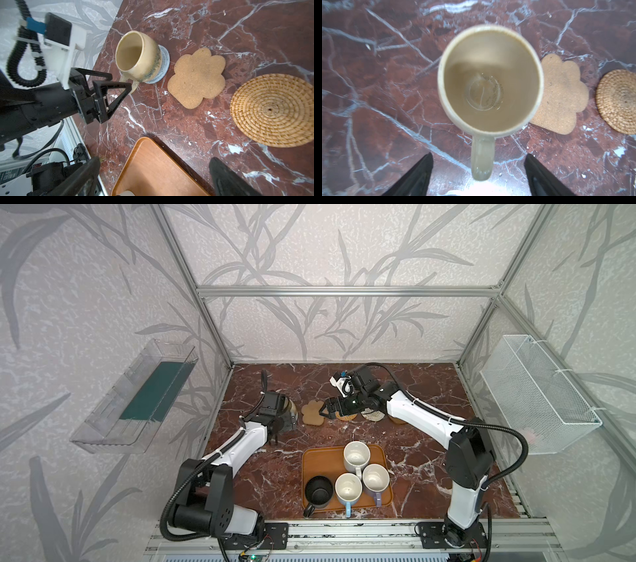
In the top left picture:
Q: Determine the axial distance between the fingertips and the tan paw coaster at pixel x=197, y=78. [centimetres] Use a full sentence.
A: The approach depth from the fingertips to the tan paw coaster at pixel x=197, y=78 is about 17 cm.
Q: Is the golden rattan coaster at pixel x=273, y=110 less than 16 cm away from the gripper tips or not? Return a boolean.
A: False
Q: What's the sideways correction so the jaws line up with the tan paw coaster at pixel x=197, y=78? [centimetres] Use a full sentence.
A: For the fingers to line up with the tan paw coaster at pixel x=197, y=78, the hand should shift 10 cm right.
